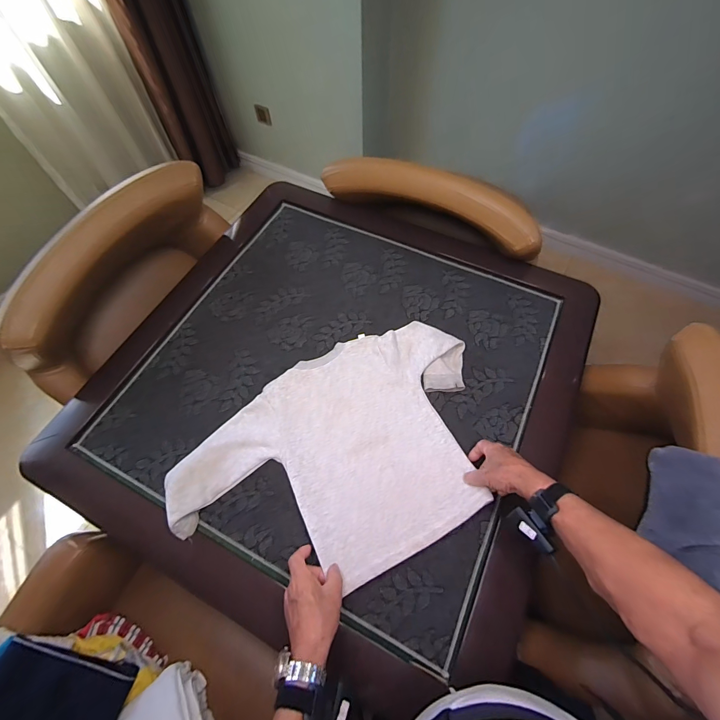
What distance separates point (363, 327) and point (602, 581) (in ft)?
1.976

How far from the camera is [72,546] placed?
0.734 m

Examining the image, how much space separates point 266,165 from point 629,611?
8.194ft

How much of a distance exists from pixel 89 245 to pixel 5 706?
2.662 feet

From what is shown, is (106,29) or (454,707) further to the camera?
(106,29)

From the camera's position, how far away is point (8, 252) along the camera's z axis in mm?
1613

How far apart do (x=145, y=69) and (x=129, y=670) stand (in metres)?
2.211

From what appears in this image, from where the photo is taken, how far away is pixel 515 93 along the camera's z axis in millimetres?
1492

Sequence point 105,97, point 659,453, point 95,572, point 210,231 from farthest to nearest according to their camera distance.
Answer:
point 105,97 → point 210,231 → point 95,572 → point 659,453

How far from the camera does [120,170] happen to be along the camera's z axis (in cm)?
186.4

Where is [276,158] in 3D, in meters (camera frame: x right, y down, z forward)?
(-0.497, -1.196, 2.124)

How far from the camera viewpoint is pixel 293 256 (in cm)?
94.5

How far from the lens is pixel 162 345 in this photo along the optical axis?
828mm

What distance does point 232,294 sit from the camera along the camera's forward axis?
88.9cm

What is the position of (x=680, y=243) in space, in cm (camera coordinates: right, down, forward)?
(139.1, -50.4, 155.5)

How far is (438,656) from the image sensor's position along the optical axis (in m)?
0.548

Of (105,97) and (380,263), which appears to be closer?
(380,263)

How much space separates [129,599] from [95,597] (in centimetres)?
6.7

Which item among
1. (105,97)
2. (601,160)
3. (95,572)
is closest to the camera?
(95,572)

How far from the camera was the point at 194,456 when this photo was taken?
2.257ft

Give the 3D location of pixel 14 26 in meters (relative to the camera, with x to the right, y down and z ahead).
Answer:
(-1.293, -1.249, 1.341)

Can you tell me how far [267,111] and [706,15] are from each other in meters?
1.783

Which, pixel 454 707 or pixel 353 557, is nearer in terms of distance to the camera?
pixel 454 707
